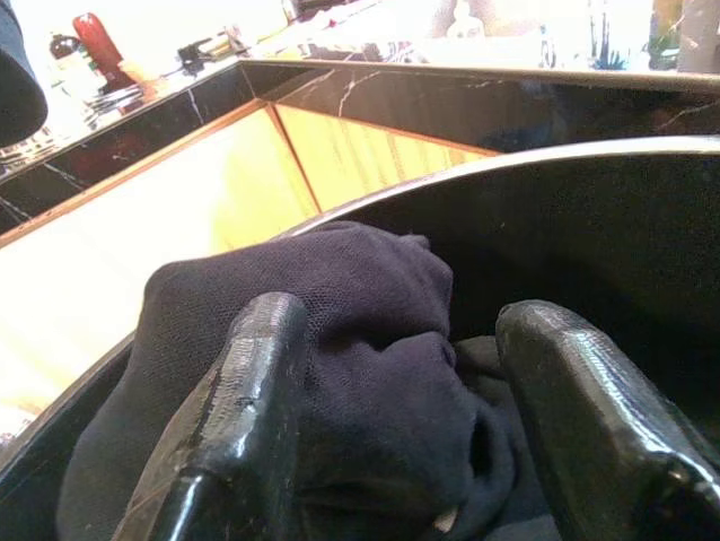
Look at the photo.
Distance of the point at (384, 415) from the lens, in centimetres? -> 12cm
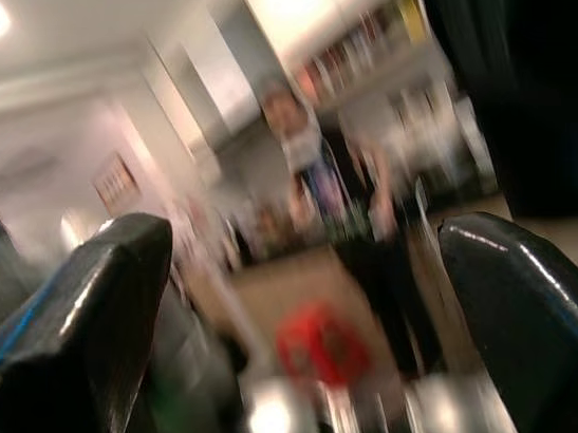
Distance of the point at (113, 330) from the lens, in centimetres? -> 7cm
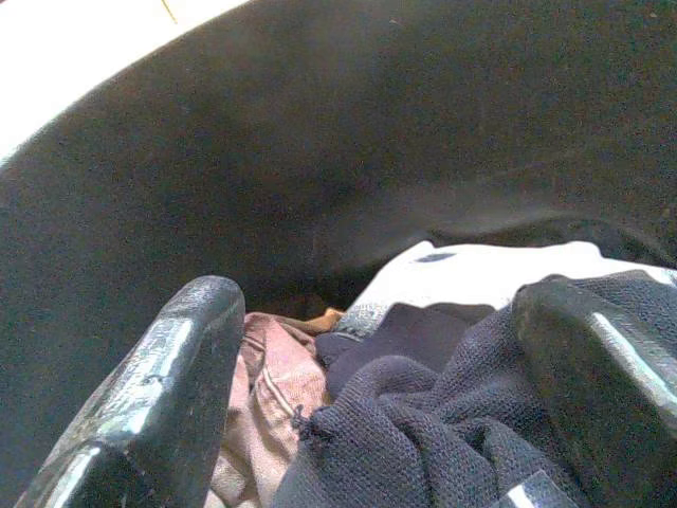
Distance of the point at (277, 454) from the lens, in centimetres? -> 15cm
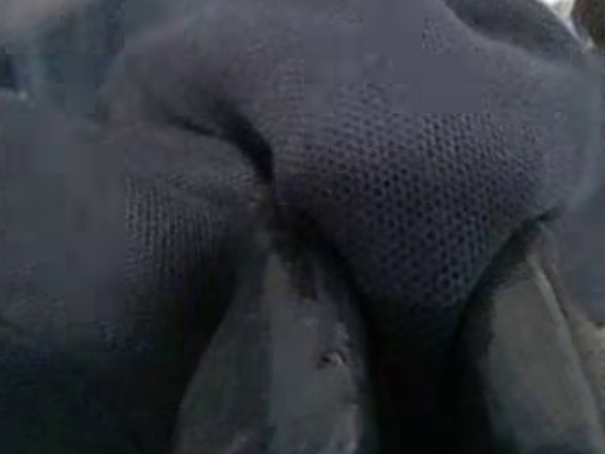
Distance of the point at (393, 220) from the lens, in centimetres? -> 7cm
